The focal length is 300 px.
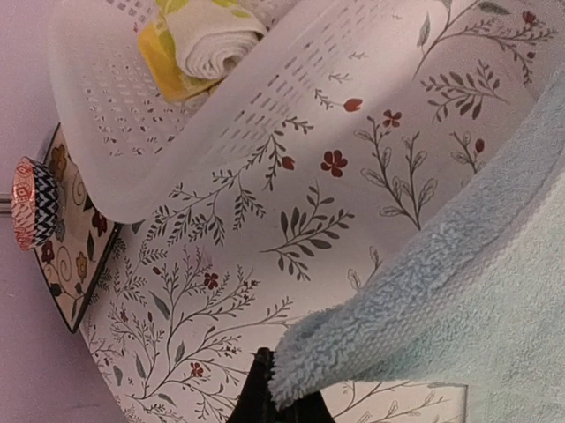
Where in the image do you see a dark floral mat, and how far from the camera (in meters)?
[66,242], 0.319 meters

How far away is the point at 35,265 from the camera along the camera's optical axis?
0.386 metres

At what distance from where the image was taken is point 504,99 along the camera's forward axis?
137 mm

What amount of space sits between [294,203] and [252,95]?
0.356 feet

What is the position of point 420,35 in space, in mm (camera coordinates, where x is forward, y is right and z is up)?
(157, 90, 110)

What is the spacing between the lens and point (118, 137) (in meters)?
0.150

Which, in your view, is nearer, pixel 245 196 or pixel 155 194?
pixel 155 194

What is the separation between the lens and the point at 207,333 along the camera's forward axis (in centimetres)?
22.8

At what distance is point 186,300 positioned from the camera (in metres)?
0.236

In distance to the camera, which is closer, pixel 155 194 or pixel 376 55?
pixel 155 194

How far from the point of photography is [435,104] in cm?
15.6

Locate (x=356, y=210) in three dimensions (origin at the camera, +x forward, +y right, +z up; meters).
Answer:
(0.178, 0.046, -0.002)

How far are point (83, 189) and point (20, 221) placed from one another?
0.133m

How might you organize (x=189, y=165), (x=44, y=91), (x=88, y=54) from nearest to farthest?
(x=189, y=165)
(x=88, y=54)
(x=44, y=91)

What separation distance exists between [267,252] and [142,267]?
0.449ft

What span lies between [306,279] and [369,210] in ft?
0.198

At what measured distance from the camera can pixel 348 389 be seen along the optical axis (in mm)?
177

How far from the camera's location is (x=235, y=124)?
130 millimetres
